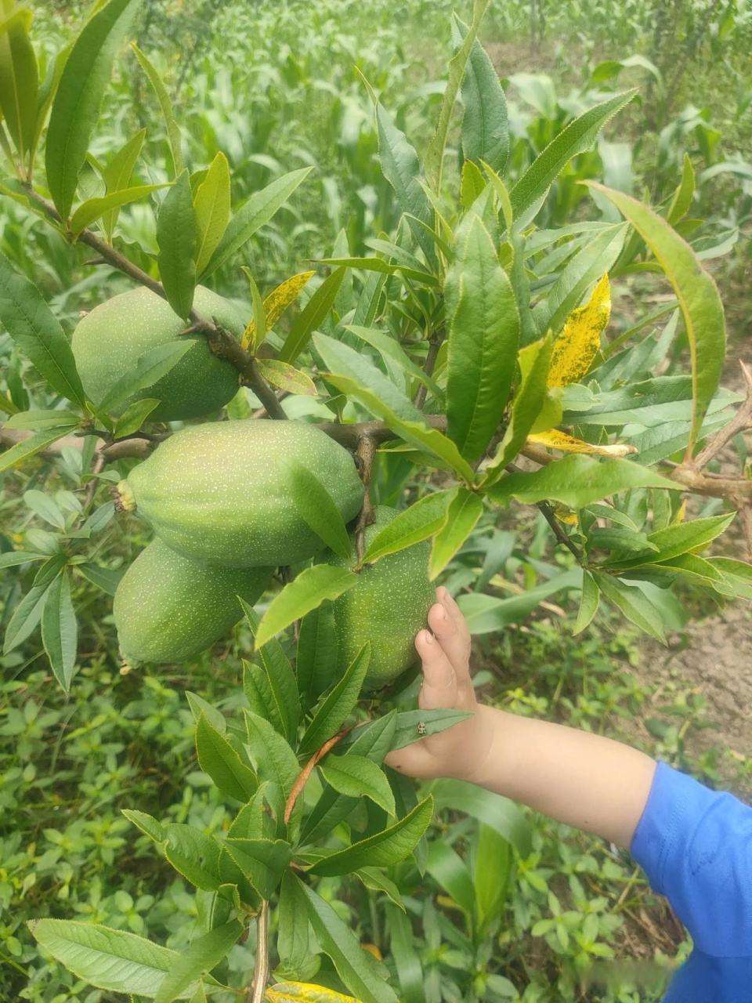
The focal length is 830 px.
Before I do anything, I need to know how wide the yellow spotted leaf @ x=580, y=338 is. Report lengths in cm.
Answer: 2.2 centimeters
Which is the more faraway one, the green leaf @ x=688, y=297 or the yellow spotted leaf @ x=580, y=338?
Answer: The yellow spotted leaf
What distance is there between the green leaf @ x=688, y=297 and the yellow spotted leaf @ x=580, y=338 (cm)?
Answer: 7.2 centimeters
